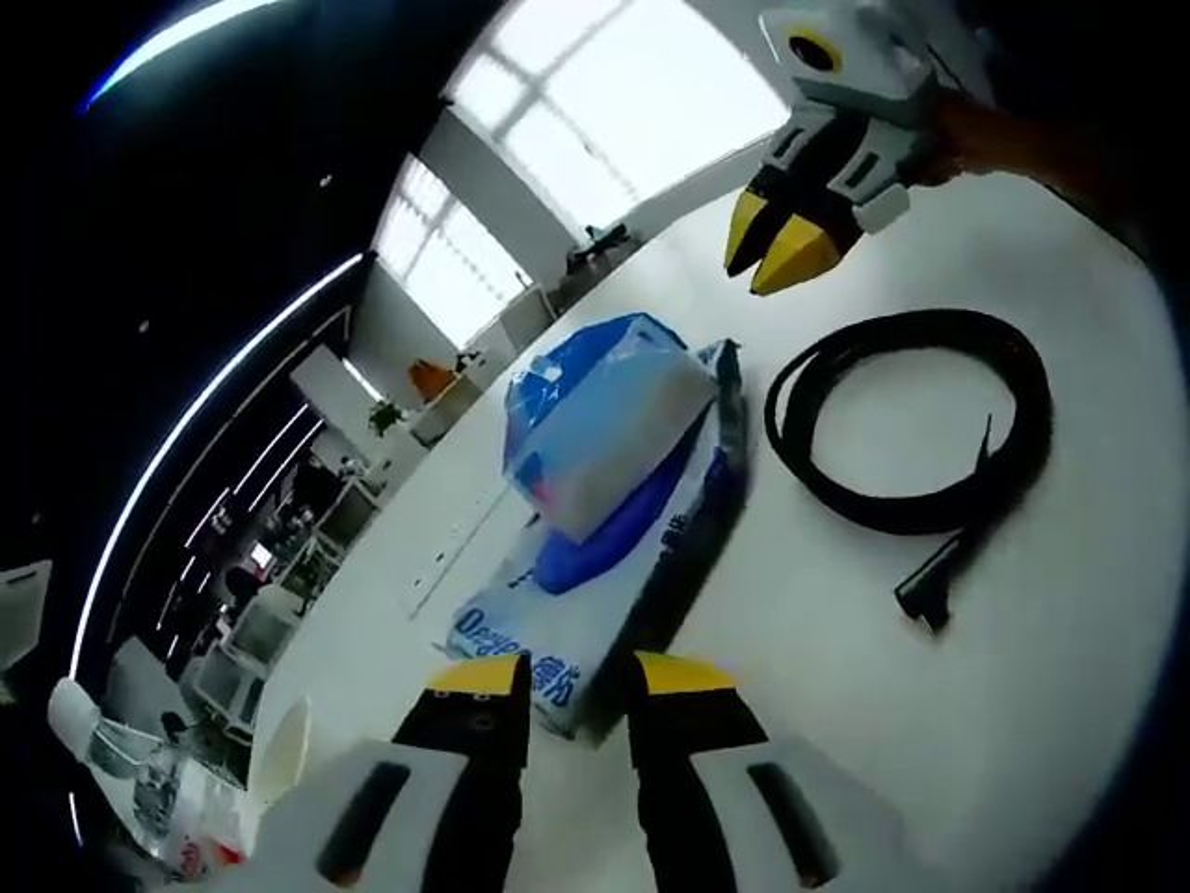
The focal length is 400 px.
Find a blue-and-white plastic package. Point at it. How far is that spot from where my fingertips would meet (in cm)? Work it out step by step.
Where the fingertips would meet: at (579, 626), depth ≈ 12.4 cm
Blue-and-white plastic package: at (601, 408), depth ≈ 16.7 cm
Ahead = object depth − fingertip depth = 16.7 − 12.4 = 4.3 cm
Right of the fingertips ≈ 0.9 cm
Down from the fingertips ≈ -7.8 cm
Straight-line distance = √(ahead² + right² + down²) = √(4.3² + 0.9² + (-7.8)²) = 9.0 cm
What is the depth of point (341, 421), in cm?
486.4
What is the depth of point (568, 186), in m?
2.225
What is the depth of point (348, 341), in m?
5.509
